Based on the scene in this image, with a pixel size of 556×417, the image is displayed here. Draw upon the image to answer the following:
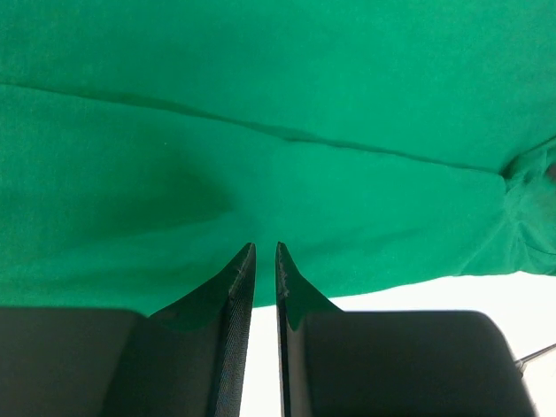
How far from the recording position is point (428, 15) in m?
0.18

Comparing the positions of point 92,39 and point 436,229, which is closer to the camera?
point 92,39

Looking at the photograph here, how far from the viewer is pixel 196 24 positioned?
128 mm

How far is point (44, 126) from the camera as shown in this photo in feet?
0.38

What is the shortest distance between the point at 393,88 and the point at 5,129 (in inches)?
6.81

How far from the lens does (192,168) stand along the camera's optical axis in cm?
14.7

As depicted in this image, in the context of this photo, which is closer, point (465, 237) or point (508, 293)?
point (465, 237)

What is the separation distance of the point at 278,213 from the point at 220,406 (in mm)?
113

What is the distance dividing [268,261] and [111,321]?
0.16 metres

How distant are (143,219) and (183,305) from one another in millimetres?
73

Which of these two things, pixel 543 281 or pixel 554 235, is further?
pixel 543 281

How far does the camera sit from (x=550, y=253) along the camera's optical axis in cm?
37.3

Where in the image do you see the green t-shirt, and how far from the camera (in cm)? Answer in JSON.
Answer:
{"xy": [278, 101], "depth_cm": 15.6}

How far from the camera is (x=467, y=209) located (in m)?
0.27

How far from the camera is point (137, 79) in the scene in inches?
4.89

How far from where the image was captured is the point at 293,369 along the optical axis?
0.172 ft

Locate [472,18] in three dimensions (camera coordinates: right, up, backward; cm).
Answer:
(11.1, 10.8, -19.7)

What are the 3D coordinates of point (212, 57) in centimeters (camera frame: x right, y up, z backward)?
(-2.6, 5.9, -13.5)
